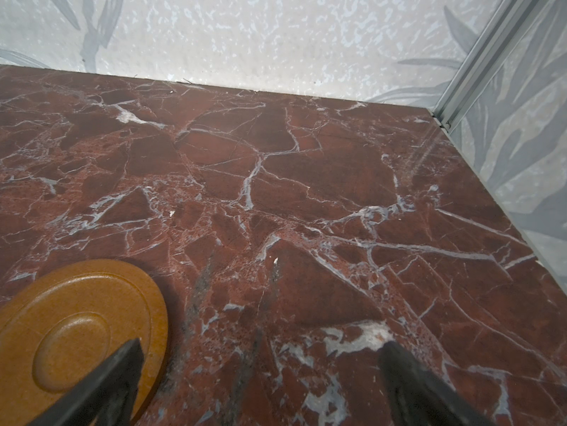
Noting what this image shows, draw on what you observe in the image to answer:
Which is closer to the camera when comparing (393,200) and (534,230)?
(393,200)

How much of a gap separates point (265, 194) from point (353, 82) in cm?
29.2

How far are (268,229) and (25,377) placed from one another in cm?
17.7

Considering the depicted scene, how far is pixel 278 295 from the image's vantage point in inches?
7.12

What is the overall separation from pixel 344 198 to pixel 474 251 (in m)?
0.12

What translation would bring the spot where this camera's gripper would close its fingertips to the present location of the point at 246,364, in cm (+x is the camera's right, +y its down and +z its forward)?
(-1.2, 3.8, 5.6)

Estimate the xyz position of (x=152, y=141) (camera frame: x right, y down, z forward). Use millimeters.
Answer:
(-153, -77, 263)

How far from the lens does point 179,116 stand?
299 millimetres

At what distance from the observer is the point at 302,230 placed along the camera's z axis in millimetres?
222

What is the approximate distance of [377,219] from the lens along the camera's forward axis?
0.808 feet

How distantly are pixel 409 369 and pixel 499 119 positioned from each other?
0.43 m

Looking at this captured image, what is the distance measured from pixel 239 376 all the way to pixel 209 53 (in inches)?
16.18

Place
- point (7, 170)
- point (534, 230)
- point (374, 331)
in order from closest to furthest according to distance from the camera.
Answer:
point (374, 331) → point (7, 170) → point (534, 230)

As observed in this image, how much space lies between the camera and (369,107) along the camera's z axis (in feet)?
1.27

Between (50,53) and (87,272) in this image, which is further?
(50,53)

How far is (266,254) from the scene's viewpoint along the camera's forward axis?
0.659ft

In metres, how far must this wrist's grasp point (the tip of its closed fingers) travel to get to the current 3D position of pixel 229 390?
0.07

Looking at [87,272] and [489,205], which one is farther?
[489,205]

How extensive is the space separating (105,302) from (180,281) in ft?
0.16

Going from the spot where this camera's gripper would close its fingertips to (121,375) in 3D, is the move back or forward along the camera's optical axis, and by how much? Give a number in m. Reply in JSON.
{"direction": "back", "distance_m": 0.019}

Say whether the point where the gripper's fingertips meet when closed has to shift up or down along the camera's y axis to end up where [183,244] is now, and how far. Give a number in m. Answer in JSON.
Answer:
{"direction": "up", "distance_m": 0.026}

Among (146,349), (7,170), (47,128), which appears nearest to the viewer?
(146,349)

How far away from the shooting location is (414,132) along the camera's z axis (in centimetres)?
36.0

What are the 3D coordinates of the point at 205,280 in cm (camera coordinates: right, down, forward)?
(-6.0, 4.8, 17.7)

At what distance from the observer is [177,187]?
8.95 inches

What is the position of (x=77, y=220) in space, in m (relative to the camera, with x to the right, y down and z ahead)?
(-0.178, 0.006, 0.187)

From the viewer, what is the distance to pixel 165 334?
14.1 cm
